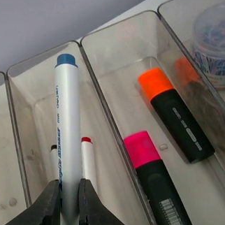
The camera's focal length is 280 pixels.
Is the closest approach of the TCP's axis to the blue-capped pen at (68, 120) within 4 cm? Yes
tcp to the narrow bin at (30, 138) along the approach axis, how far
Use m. About 0.099 m.
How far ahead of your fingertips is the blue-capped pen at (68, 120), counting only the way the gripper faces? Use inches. The blue-capped pen at (68, 120): 0.9 in.
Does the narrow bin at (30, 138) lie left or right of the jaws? Should be left.
